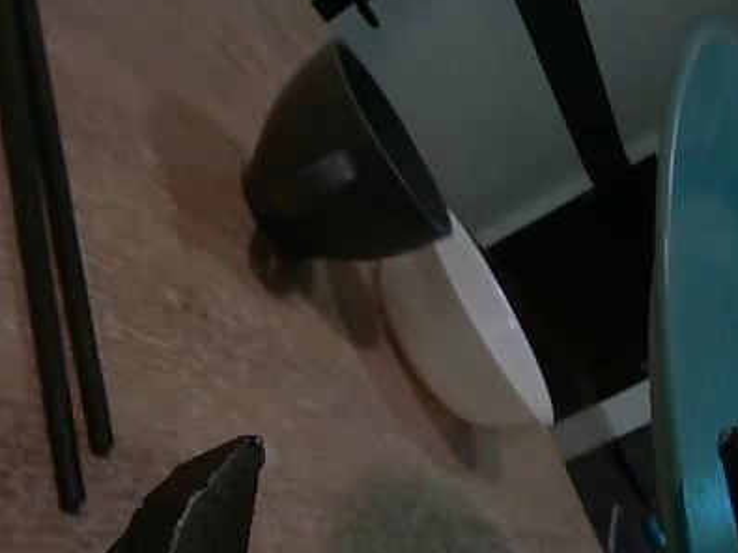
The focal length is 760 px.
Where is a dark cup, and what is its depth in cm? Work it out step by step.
Location: (339, 185)
Opposite edges: (283, 89), (376, 256)
Size in the image = sqrt((376 - 283)^2 + (256 - 89)^2) = 191 px
Physical size: about 7.7 cm
Depth = focal length * physical size / size in the image = 760 * 7.7 / 191 = 30.6 cm
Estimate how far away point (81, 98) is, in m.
0.230
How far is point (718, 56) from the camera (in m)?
0.195
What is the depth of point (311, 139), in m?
0.293
